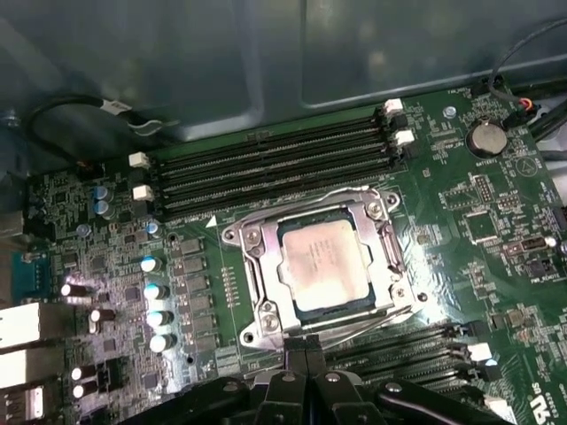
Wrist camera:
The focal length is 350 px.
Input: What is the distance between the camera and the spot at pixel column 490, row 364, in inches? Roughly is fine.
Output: The camera is 6 in from the spot at pixel column 490, row 364.
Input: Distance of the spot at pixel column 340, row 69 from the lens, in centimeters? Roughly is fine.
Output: It's 18 cm away.
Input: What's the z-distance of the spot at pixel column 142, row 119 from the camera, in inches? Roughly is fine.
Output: 7 in or so.
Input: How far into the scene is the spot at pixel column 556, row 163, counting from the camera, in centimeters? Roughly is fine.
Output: The spot at pixel column 556, row 163 sits about 22 cm away.
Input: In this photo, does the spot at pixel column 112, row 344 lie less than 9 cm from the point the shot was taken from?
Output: no
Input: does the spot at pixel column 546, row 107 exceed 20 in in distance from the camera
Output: no
